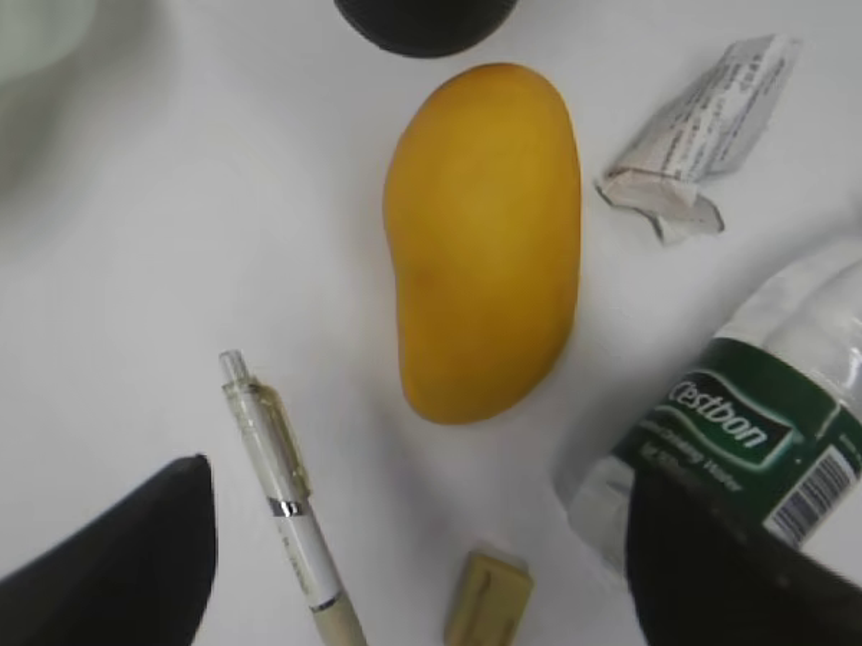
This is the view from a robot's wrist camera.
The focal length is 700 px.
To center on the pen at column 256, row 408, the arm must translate left.
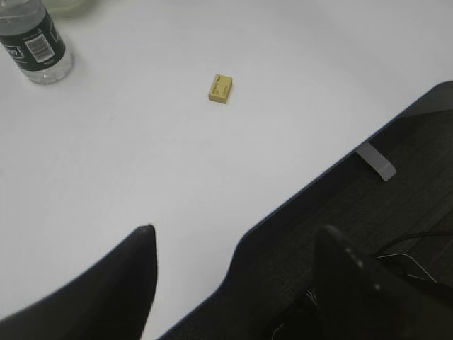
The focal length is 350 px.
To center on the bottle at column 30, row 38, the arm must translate left.
